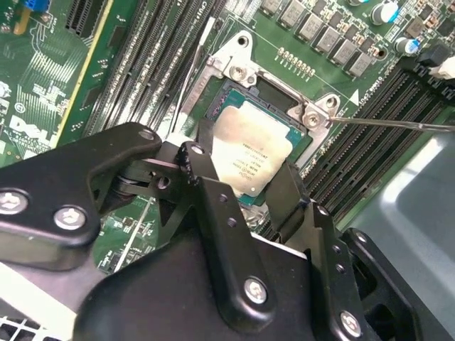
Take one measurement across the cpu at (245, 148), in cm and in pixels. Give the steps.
True size ≈ 4.2 cm
Edge pixels: (214, 126), (276, 171)
Size in the image = √((276 - 214)² + (171 - 126)²) = 77 px
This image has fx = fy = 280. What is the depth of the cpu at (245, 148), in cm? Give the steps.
Depth = focal length × true size / size in the image = 280 × 4.2 / 77 = 15.3 cm
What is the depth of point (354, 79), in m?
0.146
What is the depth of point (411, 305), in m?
0.089
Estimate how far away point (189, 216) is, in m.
0.091
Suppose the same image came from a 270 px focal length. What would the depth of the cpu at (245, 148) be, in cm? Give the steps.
Depth = focal length × true size / size in the image = 270 × 4.2 / 77 = 14.7 cm
